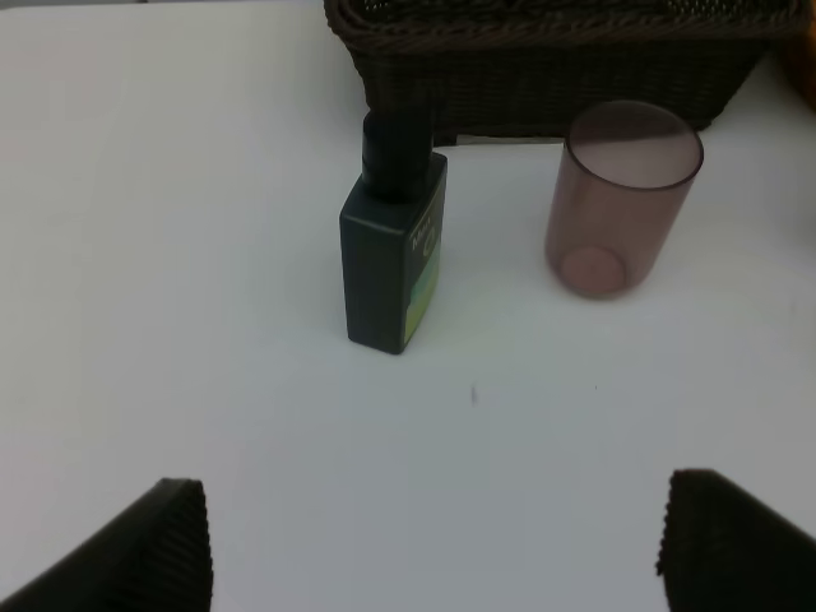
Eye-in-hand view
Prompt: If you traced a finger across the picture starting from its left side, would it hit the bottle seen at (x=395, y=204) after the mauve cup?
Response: no

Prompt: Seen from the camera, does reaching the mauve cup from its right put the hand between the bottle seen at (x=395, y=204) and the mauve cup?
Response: no

